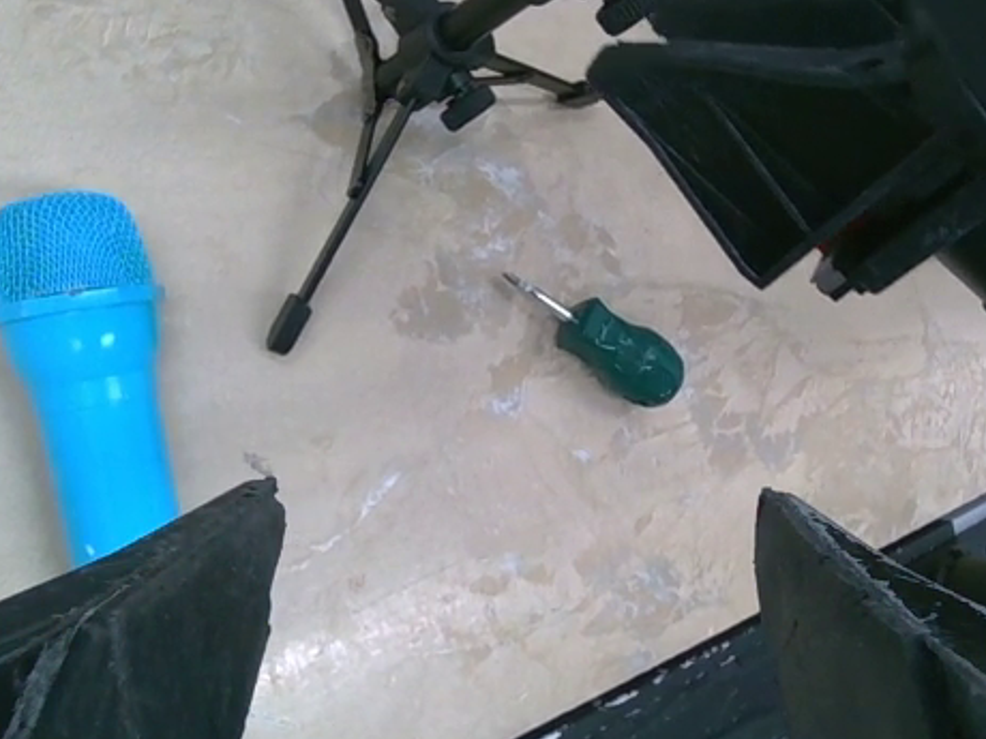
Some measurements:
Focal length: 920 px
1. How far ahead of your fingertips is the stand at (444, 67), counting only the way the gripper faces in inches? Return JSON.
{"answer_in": 8.4}
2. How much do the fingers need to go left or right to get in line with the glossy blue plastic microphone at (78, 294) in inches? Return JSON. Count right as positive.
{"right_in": -5.2}
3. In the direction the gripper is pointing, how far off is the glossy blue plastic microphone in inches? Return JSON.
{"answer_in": 4.3}
